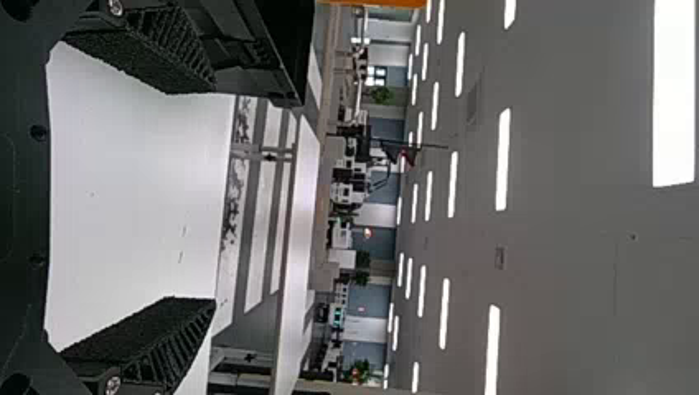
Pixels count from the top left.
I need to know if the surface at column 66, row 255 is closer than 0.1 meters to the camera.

No.

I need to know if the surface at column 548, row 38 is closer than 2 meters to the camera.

No.

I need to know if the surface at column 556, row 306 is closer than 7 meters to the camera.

Yes.

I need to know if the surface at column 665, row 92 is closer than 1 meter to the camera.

No.

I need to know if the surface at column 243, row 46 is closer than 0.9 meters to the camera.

Yes.

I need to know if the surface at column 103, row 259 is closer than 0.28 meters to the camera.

No.

